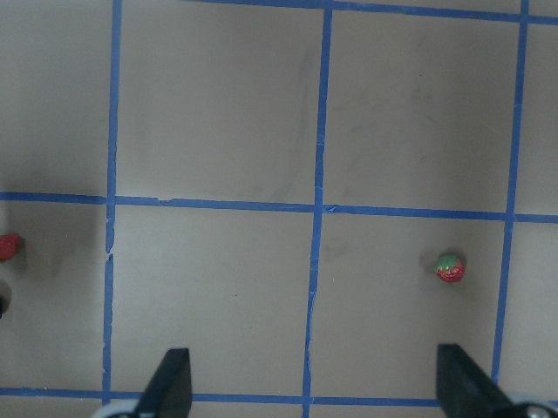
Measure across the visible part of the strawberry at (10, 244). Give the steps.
True size ~ 2.7 cm
Edges: (10, 234), (10, 258)
Size in the image = 258 - 234 = 24 px
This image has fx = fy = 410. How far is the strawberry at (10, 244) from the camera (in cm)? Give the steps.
Distance from the camera = focal length * true size / size in the image = 410 * 2.7 / 24 = 46.1 cm
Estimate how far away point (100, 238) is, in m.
0.474
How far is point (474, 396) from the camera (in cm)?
11.7
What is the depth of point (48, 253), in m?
0.472
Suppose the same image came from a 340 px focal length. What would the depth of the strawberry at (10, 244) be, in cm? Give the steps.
Distance from the camera = focal length * true size / size in the image = 340 * 2.7 / 24 = 38.3 cm
